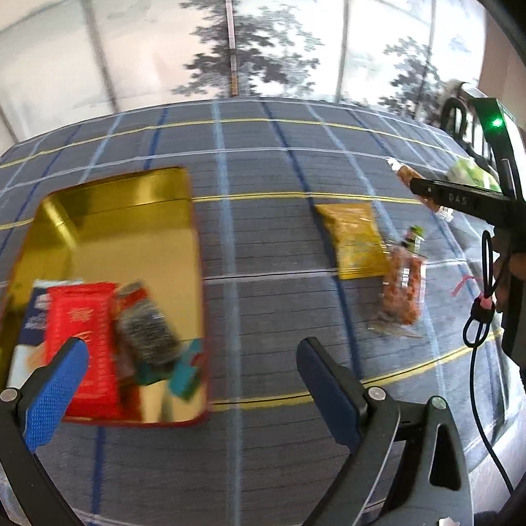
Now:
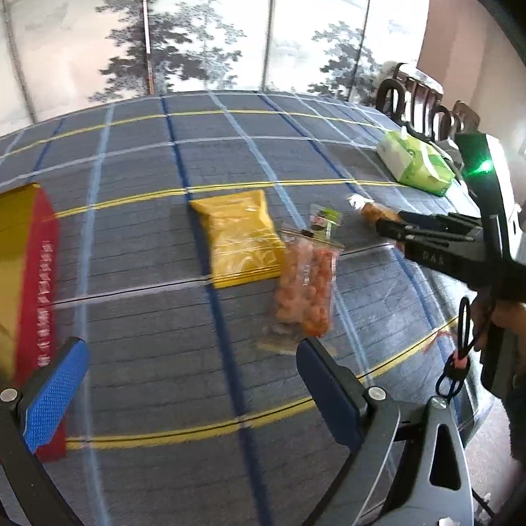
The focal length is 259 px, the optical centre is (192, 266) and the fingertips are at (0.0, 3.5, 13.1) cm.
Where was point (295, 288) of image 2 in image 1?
[397, 285]
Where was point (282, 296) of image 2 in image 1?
[388, 291]
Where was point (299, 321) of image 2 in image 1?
[399, 311]
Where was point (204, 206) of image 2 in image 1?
[329, 211]
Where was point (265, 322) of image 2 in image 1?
[375, 310]
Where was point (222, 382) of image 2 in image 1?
[346, 353]
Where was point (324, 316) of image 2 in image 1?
[415, 310]
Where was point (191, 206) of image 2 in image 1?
[316, 209]
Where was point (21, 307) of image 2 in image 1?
[200, 277]
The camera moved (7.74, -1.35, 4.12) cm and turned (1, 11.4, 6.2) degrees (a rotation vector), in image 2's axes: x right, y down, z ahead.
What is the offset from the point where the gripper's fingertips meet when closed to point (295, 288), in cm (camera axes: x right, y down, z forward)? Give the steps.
In image 1: (397, 285)
Lens distortion: too large to triangulate
Estimated depth ~ 17.6 cm
Right of the camera ~ 7.4 cm
Down from the camera ~ 1.6 cm
From the fingertips = (right, down, depth) - fingertips = (7.4, 1.6, 17.6) - (0.0, 3.5, 13.1) = (7.4, -1.9, 4.5) cm
Would closing now pinch that exact spot? no
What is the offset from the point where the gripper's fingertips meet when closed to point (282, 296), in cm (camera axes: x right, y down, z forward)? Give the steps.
In image 1: (388, 291)
Lens distortion: too large to triangulate
Estimated depth ~ 17.9 cm
Right of the camera ~ 6.5 cm
Down from the camera ~ 2.2 cm
From the fingertips = (right, down, depth) - fingertips = (6.5, 2.2, 17.9) - (0.0, 3.5, 13.1) = (6.5, -1.3, 4.8) cm
Would closing now pinch that exact spot? no
